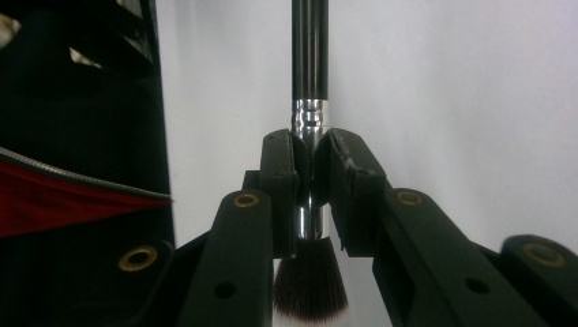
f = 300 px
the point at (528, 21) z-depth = 14.1 centimetres
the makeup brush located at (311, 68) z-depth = 10.7 centimetres
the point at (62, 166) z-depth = 19.5 centimetres
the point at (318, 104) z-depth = 10.8 centimetres
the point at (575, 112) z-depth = 12.8 centimetres
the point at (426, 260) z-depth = 5.5 centimetres
